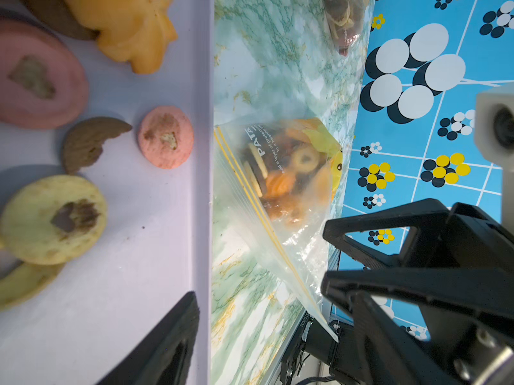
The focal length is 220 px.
How far am I from the ziploc bag @ x=277, y=161, measured at the fingertips?
=> 12.6 cm
how much do we shift the wrist sideways to center the fingers on the tray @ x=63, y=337
=> left: 9.4 cm
The tray is how far from the camera?
=> 9.7 cm
What up/down adjustment of the end effector, in its own frame, centers it on the tray?
=> down: 1.5 cm
